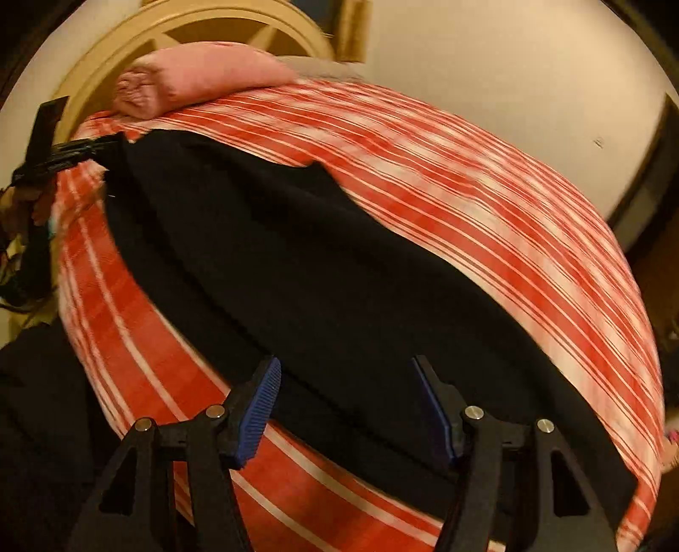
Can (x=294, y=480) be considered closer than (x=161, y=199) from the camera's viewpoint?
Yes

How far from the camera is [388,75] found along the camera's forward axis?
55.19 inches

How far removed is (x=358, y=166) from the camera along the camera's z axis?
1.128 ft

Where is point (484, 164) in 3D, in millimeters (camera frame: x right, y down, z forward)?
(353, -316, 519)

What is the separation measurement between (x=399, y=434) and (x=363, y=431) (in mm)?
23

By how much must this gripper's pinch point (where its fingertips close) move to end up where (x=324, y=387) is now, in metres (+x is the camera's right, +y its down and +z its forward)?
(-0.011, 0.022, 0.023)

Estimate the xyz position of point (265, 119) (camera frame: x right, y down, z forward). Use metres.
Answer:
(-0.157, -0.355, 0.435)

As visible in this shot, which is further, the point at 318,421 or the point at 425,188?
the point at 425,188

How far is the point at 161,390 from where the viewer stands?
13.8 cm

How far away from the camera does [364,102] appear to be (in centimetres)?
69.0

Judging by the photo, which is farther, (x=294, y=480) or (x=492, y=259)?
(x=492, y=259)

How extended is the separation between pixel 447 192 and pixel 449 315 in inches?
9.43

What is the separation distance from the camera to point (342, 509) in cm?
11.4

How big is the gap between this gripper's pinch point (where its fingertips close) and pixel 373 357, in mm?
45

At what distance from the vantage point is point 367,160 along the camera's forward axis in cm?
36.7

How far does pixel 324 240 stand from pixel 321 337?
0.290 feet

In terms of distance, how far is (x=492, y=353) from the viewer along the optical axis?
183 mm

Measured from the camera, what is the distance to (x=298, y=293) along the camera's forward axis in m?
0.19

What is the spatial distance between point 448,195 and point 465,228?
0.264 ft

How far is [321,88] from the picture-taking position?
76.0 centimetres

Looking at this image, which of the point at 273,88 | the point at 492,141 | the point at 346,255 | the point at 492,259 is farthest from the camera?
the point at 492,141

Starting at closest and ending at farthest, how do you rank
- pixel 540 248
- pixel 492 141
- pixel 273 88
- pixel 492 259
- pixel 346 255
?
pixel 346 255 < pixel 492 259 < pixel 540 248 < pixel 273 88 < pixel 492 141

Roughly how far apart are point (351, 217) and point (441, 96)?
195.9 cm

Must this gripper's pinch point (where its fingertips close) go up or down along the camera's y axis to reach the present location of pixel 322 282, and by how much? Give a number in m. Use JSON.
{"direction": "up", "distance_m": 0.044}

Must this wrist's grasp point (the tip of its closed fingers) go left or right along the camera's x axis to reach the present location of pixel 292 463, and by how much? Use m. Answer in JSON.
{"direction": "left", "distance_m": 0.030}

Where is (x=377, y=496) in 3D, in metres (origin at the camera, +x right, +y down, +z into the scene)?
(0.022, 0.123, 0.122)

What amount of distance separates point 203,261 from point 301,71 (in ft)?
3.69
